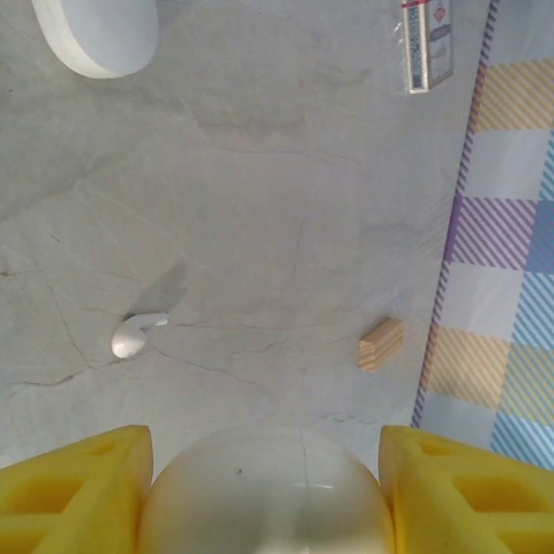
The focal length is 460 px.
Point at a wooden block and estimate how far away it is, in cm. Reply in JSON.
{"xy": [380, 343], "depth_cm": 40.5}
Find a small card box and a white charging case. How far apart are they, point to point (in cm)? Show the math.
Small card box: at (426, 43), depth ≈ 37.7 cm
White charging case: at (104, 32), depth ≈ 16.0 cm
Offset in the image plane ≈ 22.3 cm
Depth offset = 37.7 − 16.0 = 21.7 cm
Straight-line distance = √(offset in the image plane² + depth offset²) = √(22.3² + 21.7²) = 31.1 cm
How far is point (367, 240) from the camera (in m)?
0.387
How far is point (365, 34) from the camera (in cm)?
33.4
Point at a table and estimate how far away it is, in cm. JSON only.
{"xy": [279, 196], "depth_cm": 28.8}
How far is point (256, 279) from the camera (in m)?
0.284
